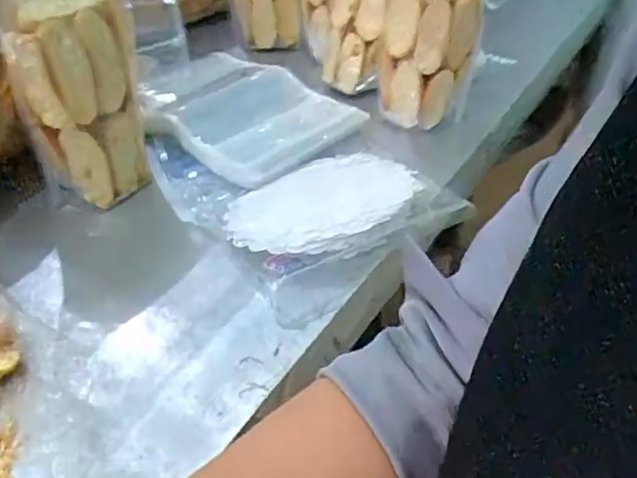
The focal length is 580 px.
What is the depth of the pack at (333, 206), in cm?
61.1
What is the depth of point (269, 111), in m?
0.754
